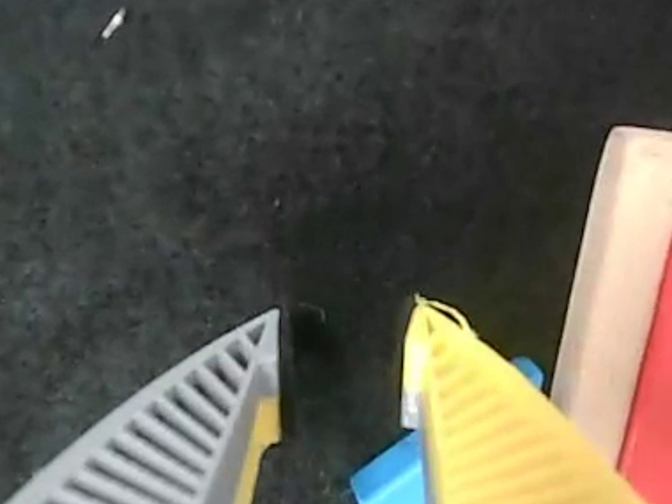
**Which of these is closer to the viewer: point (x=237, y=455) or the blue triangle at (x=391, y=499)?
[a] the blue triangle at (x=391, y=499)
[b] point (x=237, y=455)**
b

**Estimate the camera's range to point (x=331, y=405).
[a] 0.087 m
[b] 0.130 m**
b

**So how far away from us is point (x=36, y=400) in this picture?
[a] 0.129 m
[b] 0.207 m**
a

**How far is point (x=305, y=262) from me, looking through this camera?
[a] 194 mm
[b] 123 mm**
b

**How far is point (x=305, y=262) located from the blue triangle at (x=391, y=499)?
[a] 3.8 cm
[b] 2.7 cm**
a

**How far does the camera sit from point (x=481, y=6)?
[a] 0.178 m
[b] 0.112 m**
b

